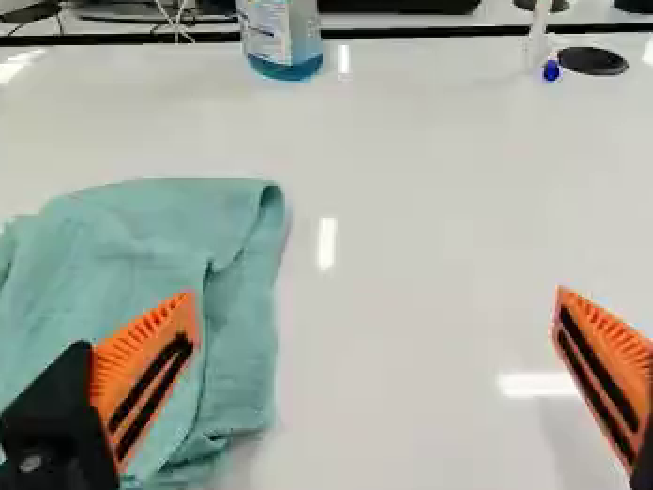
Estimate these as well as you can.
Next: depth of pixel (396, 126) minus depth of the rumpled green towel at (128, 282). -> ~19 cm
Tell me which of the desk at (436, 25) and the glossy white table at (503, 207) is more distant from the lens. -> the desk
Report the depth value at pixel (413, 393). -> ~25 cm
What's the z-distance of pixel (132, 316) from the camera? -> ~25 cm
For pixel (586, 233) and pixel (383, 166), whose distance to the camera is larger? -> pixel (383, 166)
